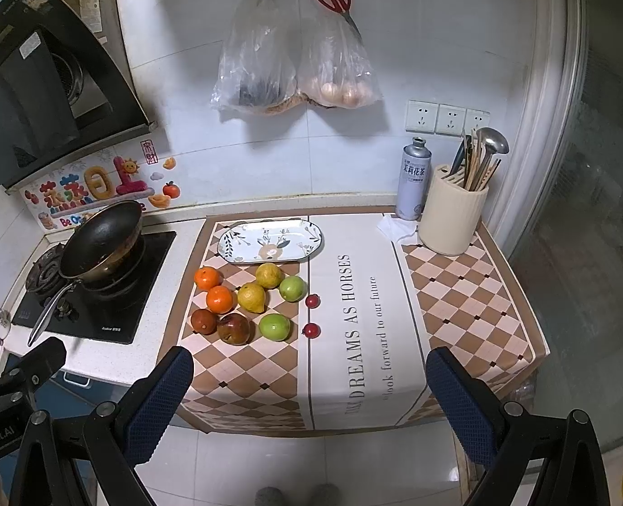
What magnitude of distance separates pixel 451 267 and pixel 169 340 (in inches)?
27.91

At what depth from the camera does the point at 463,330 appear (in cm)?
53.4

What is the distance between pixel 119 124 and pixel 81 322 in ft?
1.816

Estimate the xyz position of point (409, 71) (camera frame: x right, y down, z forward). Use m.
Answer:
(0.247, -0.461, 0.570)

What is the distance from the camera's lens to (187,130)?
26.47 inches

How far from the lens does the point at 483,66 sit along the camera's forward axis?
20.71 inches

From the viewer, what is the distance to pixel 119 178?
0.747 meters

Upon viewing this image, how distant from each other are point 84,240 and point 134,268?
0.739ft

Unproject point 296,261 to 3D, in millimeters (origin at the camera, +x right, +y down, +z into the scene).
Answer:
(-39, 20, 708)

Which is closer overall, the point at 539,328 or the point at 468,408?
the point at 468,408

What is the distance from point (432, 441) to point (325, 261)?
100.1cm

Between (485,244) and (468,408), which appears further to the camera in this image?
(485,244)

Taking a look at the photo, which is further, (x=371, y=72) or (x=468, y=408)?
(x=371, y=72)

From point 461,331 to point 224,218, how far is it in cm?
73.9

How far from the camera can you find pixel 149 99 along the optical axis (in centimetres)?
58.7

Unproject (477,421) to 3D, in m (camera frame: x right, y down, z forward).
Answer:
(0.051, 0.050, 0.063)

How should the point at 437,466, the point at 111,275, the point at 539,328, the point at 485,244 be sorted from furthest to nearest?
the point at 437,466
the point at 485,244
the point at 111,275
the point at 539,328

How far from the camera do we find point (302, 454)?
0.972m

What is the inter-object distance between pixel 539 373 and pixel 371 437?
0.785 m

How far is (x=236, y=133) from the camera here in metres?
0.695

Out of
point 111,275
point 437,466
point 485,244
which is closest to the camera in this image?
point 111,275

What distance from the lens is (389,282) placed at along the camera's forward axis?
0.643 metres

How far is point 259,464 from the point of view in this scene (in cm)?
93.8
